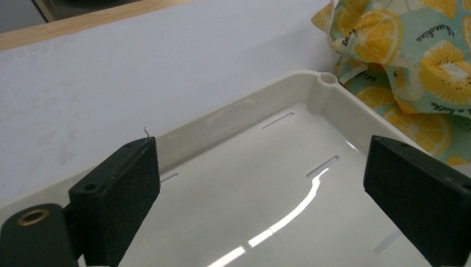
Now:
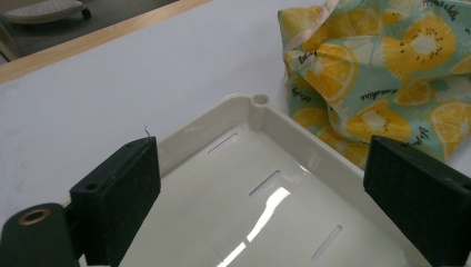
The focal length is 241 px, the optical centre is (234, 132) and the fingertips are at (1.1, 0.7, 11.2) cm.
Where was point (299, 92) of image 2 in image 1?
[363, 72]
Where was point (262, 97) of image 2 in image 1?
[330, 76]
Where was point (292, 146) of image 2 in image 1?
[356, 131]
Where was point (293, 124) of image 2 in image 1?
[360, 104]
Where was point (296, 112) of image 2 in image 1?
[360, 91]
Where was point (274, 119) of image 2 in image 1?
[340, 100]
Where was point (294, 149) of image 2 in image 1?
[358, 135]
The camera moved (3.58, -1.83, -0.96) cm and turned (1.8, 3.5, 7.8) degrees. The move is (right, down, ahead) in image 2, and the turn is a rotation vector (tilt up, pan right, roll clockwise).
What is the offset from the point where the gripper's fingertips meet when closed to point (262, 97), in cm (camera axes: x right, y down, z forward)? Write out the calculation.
Same point in image 1: (330, 76)
Lens distortion: small
Corrected for the turn = (330, 76) rotated by (-1.8, -3.5, -7.8) degrees = (305, 74)
Shift in x = 305 - 262 = 43 px
Pixels from centre = 305 - 234 = 71 px
Depth = (focal length * move right - pixels from centre * move ahead) / shift = (241 * 3.58 - 71 * (-0.96)) / 43 = (862.78 - (-68.16)) / 43 = 930.94 / 43 = 21.6 cm
Right of the camera = (x - centre x) * depth / focal length = (262 - 234) * 21.6 / 241 = 2.5 cm
Down from the camera = (y - centre y) * depth / focal length = (97 - 132) * 21.6 / 241 = -3.1 cm
From the fingertips = (right, down, depth) - fingertips = (2.5, -3.1, 21.6) - (1.1, 0.7, 11.2) = (1.4, -3.8, 10.4) cm
Between the fingers? no
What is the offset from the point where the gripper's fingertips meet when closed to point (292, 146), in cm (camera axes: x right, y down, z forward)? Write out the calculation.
Same point in image 1: (356, 131)
Lens distortion: small
Corrected for the turn = (356, 131) rotated by (-1.8, -3.5, -7.8) degrees = (337, 123)
Shift in x = 337 - 292 = 45 px
Pixels from centre = 337 - 234 = 103 px
Depth = (focal length * move right - pixels from centre * move ahead) / shift = (241 * 3.58 - 103 * (-0.96)) / 45 = (862.78 - (-98.88)) / 45 = 961.66 / 45 = 21.4 cm
Right of the camera = (x - centre x) * depth / focal length = (292 - 234) * 21.4 / 241 = 5.2 cm
Down from the camera = (y - centre y) * depth / focal length = (146 - 132) * 21.4 / 241 = 1.2 cm
From the fingertips = (right, down, depth) - fingertips = (5.2, 1.2, 21.4) - (1.1, 0.7, 11.2) = (4.1, 0.5, 10.2) cm
Between the fingers? no
